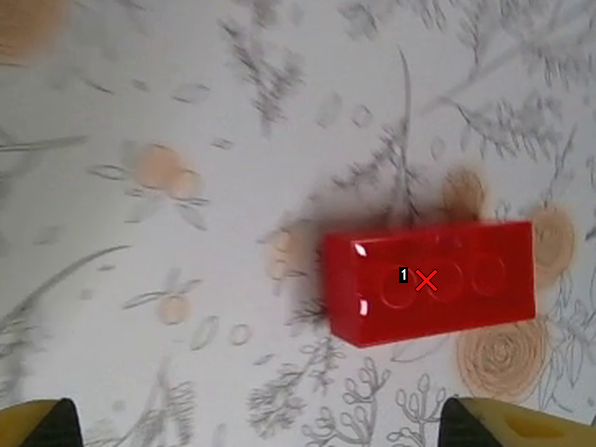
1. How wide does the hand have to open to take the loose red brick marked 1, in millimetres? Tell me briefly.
Probably around 33 millimeters.
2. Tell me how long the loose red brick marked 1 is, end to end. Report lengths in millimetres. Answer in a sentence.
That's around 68 millimeters.
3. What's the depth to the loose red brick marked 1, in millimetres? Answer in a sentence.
The loose red brick marked 1 sits about 190 millimeters away.
